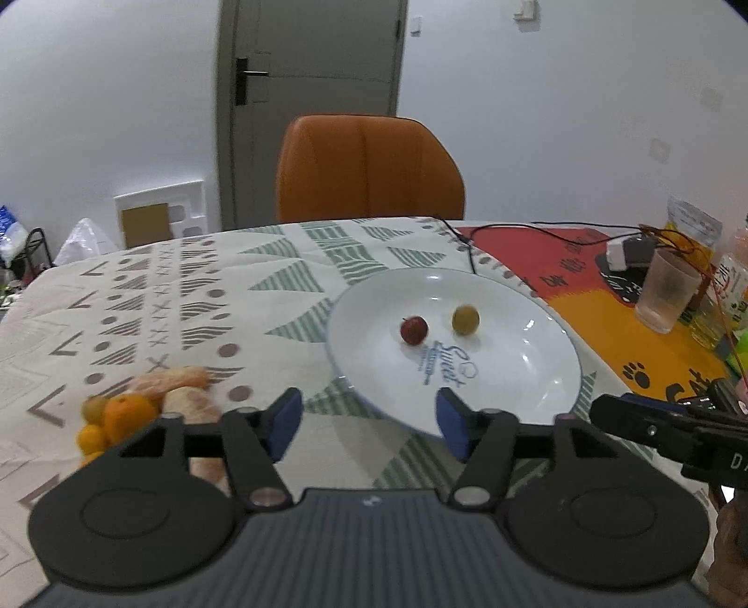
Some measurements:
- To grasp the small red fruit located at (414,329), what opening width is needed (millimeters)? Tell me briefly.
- That'd be about 24 mm.
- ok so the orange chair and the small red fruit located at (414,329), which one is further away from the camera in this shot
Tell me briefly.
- Probably the orange chair.
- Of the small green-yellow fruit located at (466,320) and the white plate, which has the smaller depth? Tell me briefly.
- The white plate is closer to the camera.
